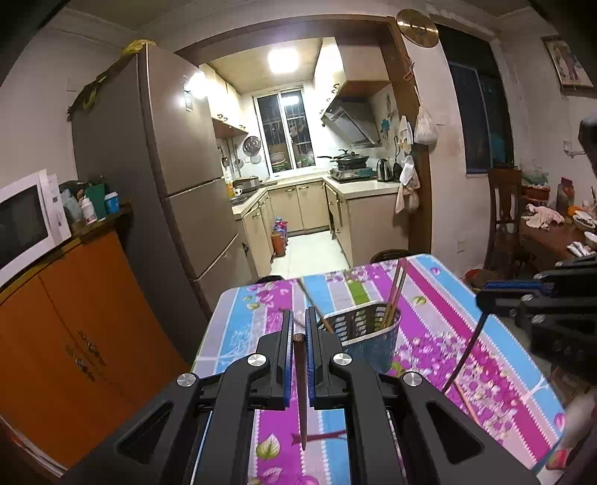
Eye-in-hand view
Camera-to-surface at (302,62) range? 2.071 metres
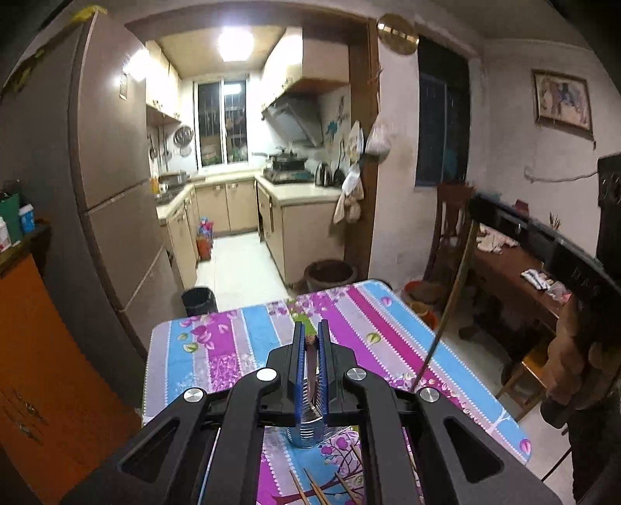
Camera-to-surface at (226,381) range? 0.476 metres
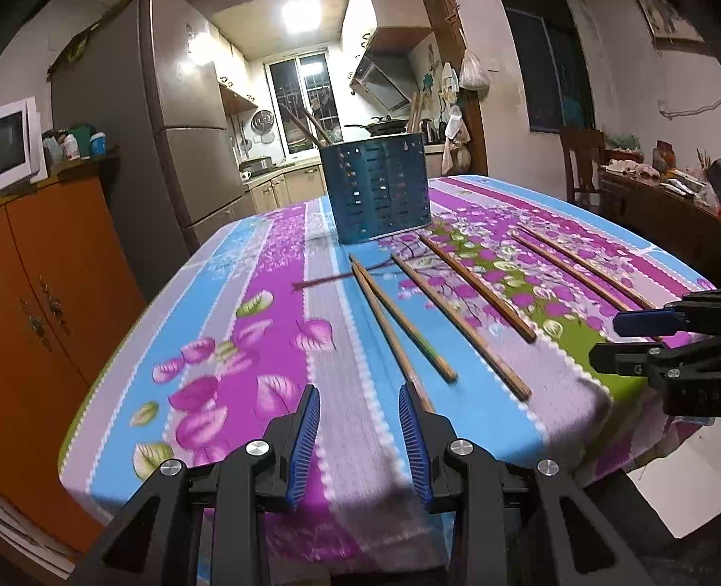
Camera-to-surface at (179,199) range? 0.793 metres
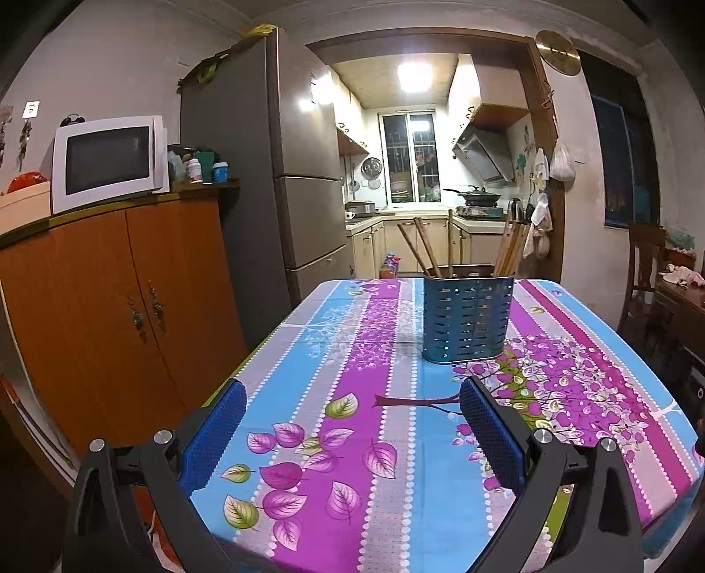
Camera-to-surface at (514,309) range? 0.557 metres
